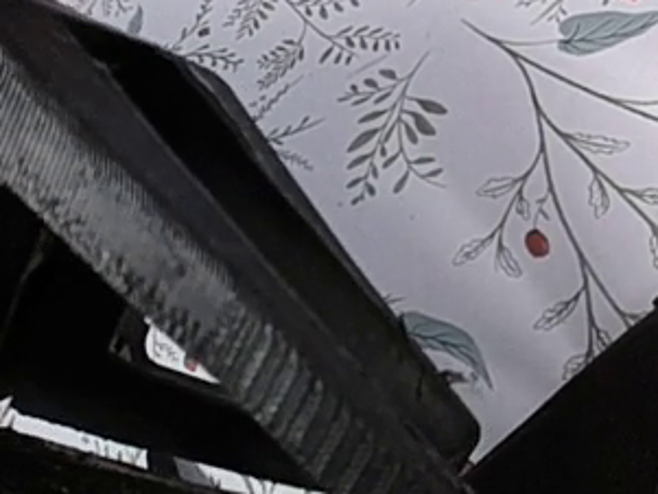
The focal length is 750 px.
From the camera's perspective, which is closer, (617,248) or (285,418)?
(285,418)

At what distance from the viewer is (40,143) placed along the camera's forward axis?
0.212 feet

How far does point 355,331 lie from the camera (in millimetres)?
105

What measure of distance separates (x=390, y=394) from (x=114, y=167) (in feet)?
0.179

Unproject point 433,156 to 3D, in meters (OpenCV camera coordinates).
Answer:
(0.029, -0.025, 0.205)

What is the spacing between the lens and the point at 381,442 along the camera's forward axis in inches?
2.89

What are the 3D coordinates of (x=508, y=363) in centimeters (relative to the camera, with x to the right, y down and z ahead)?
(4.1, 2.7, 16.6)

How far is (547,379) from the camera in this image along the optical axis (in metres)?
0.160

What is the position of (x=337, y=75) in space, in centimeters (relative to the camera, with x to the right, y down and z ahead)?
(0.2, -5.6, 23.9)

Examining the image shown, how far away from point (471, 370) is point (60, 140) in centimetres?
12.6

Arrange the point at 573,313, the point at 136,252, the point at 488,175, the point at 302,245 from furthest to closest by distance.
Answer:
the point at 488,175, the point at 573,313, the point at 302,245, the point at 136,252

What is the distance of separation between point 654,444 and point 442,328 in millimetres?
74

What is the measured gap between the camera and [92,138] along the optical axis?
0.216 ft

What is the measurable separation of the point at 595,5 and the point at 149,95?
0.486 feet

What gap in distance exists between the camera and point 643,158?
174 millimetres

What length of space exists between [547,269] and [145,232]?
12.6cm

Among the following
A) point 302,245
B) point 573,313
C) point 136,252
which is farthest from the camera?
point 573,313

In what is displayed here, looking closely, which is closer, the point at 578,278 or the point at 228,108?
the point at 228,108

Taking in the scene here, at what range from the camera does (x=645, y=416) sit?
0.378 ft

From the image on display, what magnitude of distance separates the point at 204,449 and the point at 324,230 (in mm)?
40

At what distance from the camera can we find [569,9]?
20.8 cm

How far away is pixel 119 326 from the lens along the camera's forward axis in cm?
11.7

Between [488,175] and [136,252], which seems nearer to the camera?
[136,252]
